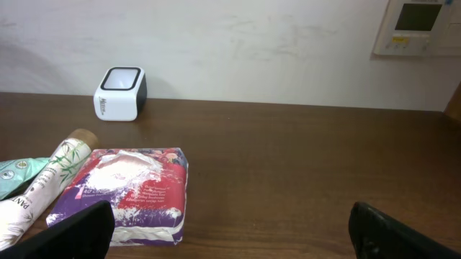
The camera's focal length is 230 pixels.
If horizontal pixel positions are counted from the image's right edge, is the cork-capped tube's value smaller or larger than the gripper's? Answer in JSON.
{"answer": "larger"}
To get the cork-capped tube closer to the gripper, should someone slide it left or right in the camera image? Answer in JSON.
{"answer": "right"}
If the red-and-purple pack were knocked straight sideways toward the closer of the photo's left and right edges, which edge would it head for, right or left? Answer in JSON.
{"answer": "left"}
